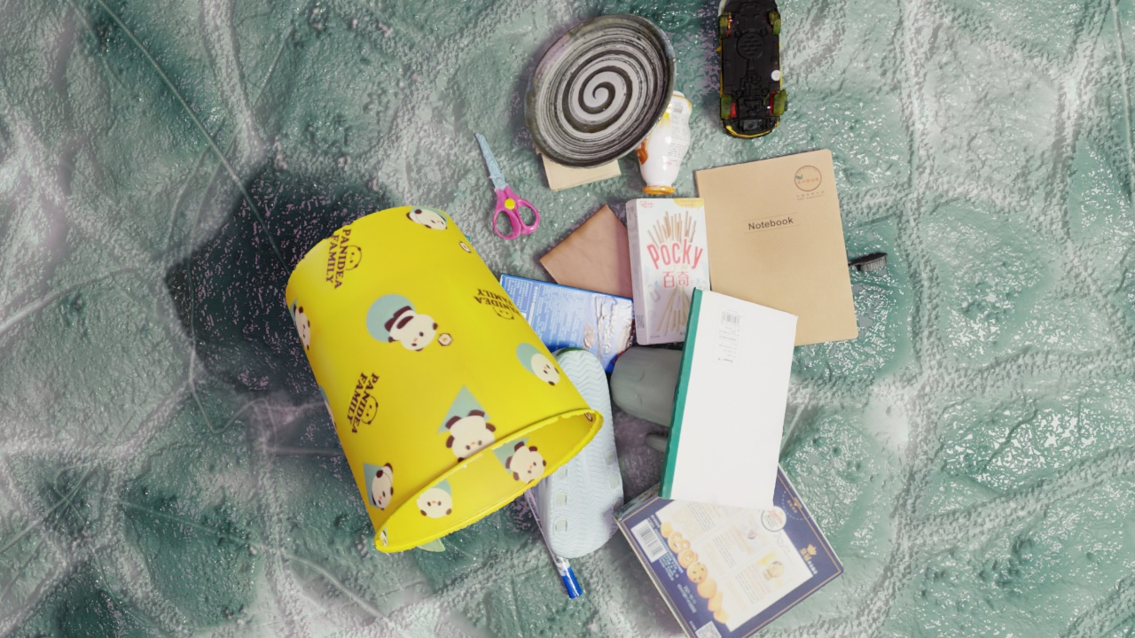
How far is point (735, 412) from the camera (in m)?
0.819
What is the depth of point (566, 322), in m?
0.878
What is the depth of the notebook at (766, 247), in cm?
88.8
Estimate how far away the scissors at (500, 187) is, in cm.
93.4
